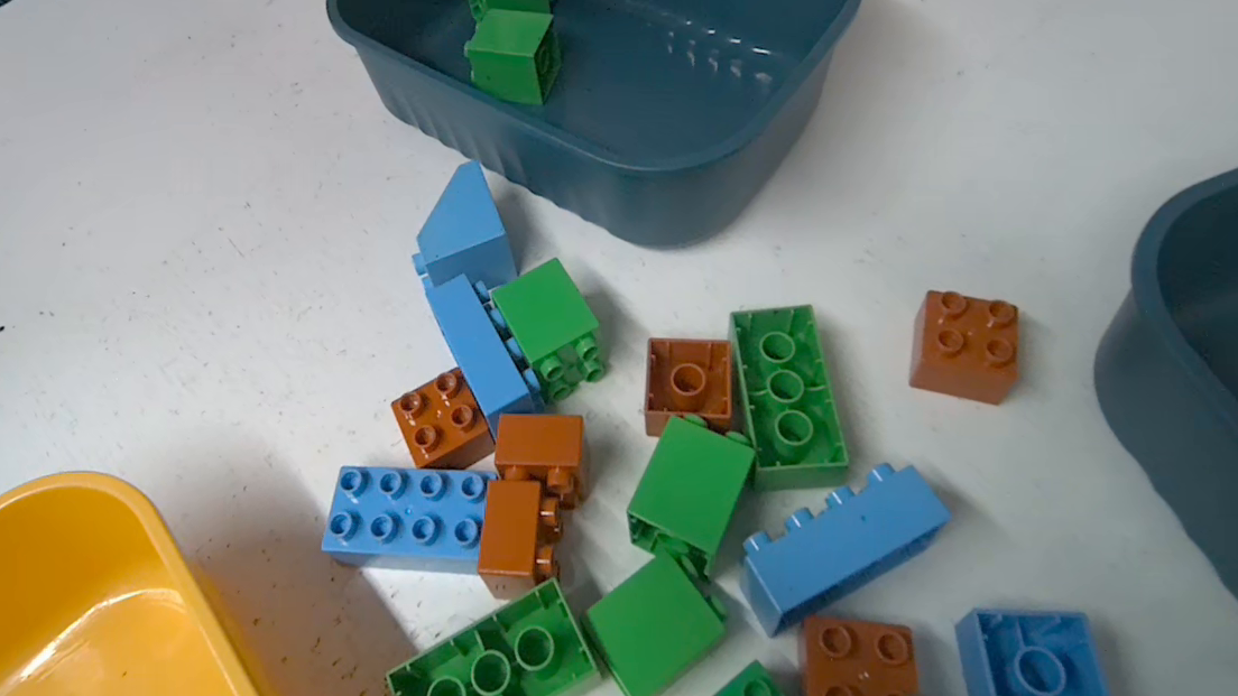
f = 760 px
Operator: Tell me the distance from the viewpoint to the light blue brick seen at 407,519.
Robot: Along the camera's viewing axis, the light blue brick seen at 407,519 is 28.3 centimeters out.
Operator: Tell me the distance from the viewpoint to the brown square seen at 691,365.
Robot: Along the camera's viewing axis, the brown square seen at 691,365 is 29.4 centimeters out.
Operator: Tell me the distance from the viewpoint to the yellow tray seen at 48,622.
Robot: Along the camera's viewing axis, the yellow tray seen at 48,622 is 29.1 centimeters out.
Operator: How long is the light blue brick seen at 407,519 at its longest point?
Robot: End to end, the light blue brick seen at 407,519 spans about 5.9 centimeters.
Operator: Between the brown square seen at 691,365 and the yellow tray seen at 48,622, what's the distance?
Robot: The distance of the brown square seen at 691,365 from the yellow tray seen at 48,622 is about 26.5 centimeters.
